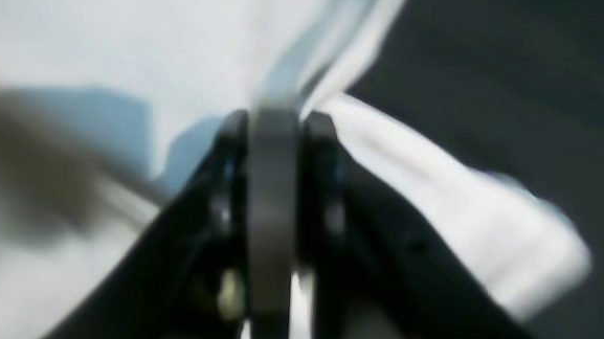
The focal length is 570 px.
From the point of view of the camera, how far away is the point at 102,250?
157 mm

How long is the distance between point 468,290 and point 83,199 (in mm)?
113

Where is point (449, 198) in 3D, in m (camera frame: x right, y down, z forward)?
(0.051, 0.010, 0.200)

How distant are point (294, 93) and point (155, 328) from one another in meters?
0.114

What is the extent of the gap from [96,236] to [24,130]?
34 mm

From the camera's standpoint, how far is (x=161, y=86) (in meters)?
0.153

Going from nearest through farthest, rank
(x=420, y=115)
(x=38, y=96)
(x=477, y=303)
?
(x=477, y=303) < (x=38, y=96) < (x=420, y=115)

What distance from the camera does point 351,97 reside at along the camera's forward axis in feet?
0.600

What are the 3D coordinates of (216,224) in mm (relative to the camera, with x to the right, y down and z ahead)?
(-13, 8, 87)

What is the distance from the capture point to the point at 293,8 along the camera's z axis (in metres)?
0.170

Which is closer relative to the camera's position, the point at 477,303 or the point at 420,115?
the point at 477,303

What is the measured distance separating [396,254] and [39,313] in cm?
12.1

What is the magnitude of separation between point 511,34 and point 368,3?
0.178ft

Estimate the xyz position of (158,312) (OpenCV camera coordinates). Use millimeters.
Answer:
(-18, 18, 69)

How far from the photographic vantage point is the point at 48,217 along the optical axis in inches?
6.04

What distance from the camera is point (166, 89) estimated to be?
15.4cm

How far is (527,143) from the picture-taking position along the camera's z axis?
8.31 inches

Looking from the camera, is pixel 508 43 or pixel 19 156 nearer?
pixel 19 156

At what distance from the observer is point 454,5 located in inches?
7.38

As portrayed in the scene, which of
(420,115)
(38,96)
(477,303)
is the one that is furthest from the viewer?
(420,115)

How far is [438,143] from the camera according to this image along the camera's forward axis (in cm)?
19.7

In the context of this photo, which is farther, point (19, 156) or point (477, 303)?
point (19, 156)

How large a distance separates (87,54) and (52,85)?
0.012 meters
